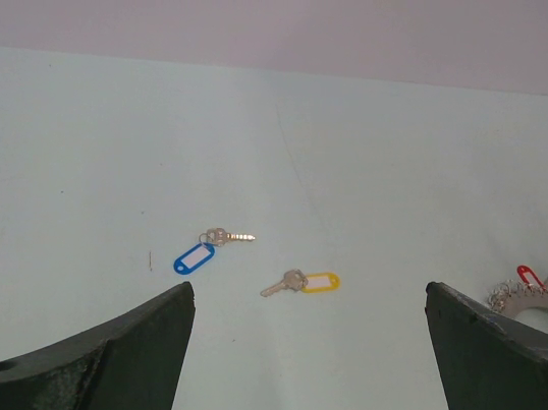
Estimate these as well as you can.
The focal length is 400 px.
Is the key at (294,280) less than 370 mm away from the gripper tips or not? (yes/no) yes
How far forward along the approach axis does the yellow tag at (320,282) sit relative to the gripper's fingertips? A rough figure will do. 172 mm
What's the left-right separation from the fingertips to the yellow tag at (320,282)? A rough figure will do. 10 mm right
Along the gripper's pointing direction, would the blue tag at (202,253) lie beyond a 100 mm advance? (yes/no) yes
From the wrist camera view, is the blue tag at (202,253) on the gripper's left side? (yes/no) yes
